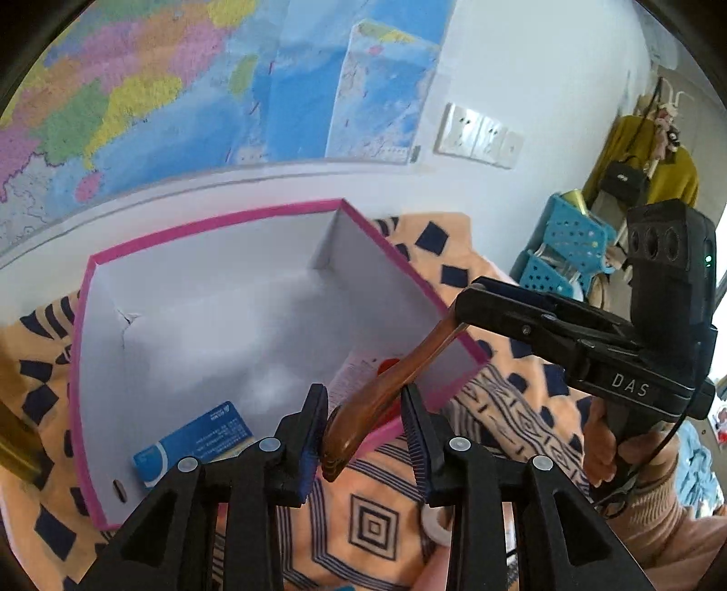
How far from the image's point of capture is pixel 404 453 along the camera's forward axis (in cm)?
23.7

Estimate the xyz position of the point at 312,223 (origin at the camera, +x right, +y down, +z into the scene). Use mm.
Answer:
(-59, -109, 303)

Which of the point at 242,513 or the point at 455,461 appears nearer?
the point at 242,513

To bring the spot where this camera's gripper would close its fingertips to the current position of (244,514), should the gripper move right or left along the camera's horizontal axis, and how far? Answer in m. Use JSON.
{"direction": "left", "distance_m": 0.026}

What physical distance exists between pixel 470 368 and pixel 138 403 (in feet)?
1.003

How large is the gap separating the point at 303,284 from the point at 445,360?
0.650 feet

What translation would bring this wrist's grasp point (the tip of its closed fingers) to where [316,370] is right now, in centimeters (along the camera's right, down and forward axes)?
(-4.8, 1.6, 14.3)

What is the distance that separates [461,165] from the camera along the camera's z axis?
402 mm

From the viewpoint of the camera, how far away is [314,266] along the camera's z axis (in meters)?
0.358

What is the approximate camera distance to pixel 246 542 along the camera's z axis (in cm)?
4.0

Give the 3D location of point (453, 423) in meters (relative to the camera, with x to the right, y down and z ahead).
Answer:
(0.092, 0.107, 0.266)

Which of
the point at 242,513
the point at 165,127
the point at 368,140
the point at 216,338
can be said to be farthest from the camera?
the point at 368,140

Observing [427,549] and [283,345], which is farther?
[283,345]

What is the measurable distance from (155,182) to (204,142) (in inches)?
2.52

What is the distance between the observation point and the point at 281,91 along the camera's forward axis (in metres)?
0.201

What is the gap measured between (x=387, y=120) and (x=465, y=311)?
0.289 metres

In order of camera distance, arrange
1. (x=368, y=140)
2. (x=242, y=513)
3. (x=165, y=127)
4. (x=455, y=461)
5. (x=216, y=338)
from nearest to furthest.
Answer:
(x=242, y=513) < (x=455, y=461) < (x=165, y=127) < (x=216, y=338) < (x=368, y=140)

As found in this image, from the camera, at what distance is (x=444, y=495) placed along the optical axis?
2.42 inches

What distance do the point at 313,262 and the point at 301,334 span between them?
107 millimetres

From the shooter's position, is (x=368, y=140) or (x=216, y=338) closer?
(x=216, y=338)

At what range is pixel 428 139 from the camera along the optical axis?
0.335 m

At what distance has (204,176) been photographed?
0.737ft

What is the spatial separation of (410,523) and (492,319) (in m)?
0.188

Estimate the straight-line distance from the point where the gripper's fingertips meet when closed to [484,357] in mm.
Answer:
113

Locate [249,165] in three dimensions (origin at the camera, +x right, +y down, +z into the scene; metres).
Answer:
(-0.122, -0.163, 0.246)

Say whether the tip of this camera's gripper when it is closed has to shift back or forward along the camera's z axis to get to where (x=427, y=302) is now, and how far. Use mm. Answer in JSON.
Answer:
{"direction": "forward", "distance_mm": 108}

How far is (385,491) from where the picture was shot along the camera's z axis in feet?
0.687
